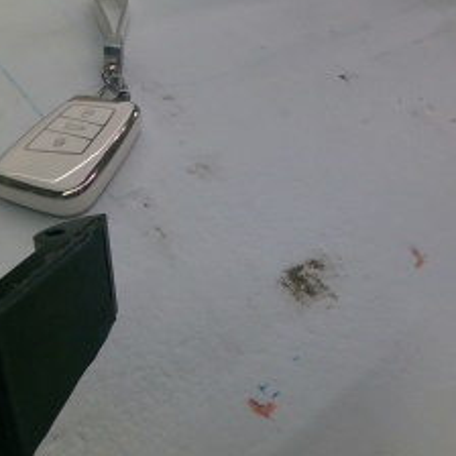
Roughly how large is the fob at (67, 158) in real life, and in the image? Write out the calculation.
Actual size: about 6.6 cm
Edges: (21, 205), (124, 102)
Size in the image = sqrt((124 - 21)^2 + (205 - 102)^2) = 146 px
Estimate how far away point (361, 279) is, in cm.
18.8
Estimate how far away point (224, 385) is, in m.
0.150
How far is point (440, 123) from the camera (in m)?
0.274
